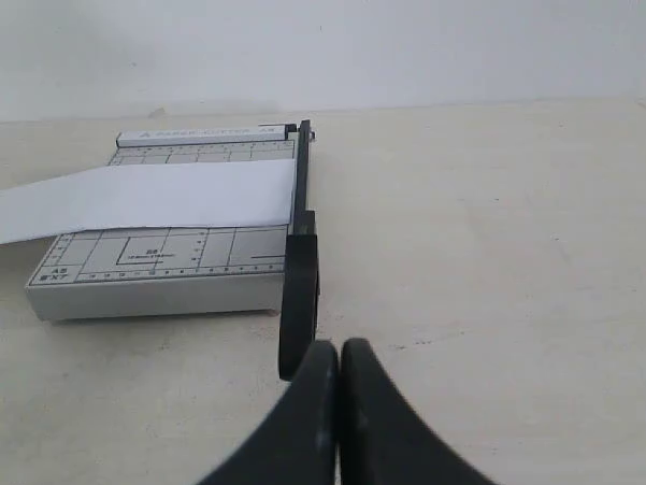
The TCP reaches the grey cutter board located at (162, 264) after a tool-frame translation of 12.2 cm left, 7.7 cm down and 24.3 cm forward.
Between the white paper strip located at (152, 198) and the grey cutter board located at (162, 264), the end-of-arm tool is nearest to the grey cutter board.
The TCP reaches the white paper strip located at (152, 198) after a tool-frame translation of 15.3 cm left, 5.4 cm down and 32.5 cm forward.
